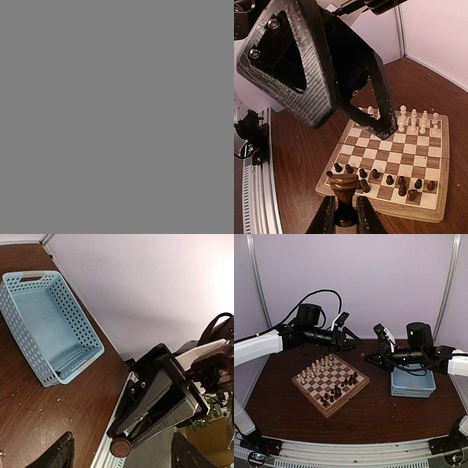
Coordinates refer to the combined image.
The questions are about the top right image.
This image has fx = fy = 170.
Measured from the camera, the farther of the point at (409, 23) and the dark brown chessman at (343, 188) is the point at (409, 23).
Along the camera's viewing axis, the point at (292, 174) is 16.9 in out.
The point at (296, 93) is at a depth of 2.7 in.
